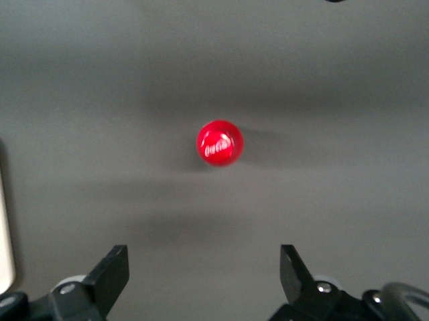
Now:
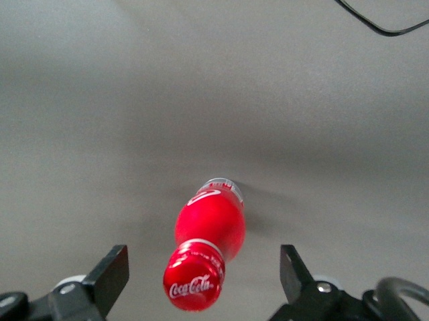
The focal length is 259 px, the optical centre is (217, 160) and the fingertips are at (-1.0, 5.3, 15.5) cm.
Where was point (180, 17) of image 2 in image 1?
[175, 2]
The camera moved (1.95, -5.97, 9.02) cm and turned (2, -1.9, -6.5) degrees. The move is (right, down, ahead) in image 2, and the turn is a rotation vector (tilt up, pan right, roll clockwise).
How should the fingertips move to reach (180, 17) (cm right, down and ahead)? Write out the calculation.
Match in image 1: (175, 2)
Lens distortion: small
With the camera's turn undone = (175, 2) rotated by (-2, 1.9, 6.5) degrees = (202, 12)
Disparity in x = 202 - 180 = 22 px
Pixels from centre = 202 - 217 = -15 px
Depth = (focal length · move right - pixels from centre · move ahead) / disparity = (259 · 1.95 - (-15) · 9.02) / 22 = (505.05 - (-135.3)) / 22 = 640.35 / 22 = 29.1 cm
Right of the camera ≈ -4.2 cm
Down from the camera ≈ -16.4 cm
From the fingertips = (right, down, depth) - fingertips = (-4.2, -16.4, 29.1) - (-1.0, 5.3, 15.5) = (-3.2, -21.7, 13.6) cm
Between the fingers? no
